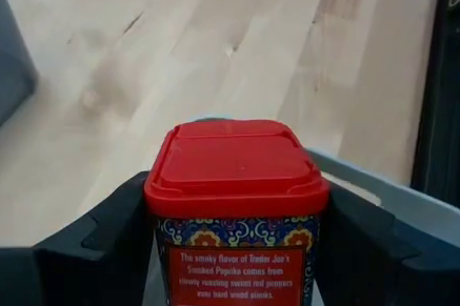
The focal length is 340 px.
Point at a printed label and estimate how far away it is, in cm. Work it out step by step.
Pixel: (227, 280)
Opposite edges: (170, 280), (301, 280)
Size in pixels = 301 - 170 = 131 px
Actual size: about 3.2 cm
Distance = focal length * actual size / size in pixels = 340 * 3.2 / 131 = 8.3 cm
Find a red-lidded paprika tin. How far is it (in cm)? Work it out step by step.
Pixel: (237, 189)
Opposite edges: (156, 217), (319, 217)
Size in pixels = 319 - 156 = 163 px
Actual size: about 3.7 cm
Distance = focal length * actual size / size in pixels = 340 * 3.7 / 163 = 7.7 cm
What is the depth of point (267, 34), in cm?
27.5
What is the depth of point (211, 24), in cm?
27.8
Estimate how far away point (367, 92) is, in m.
0.253
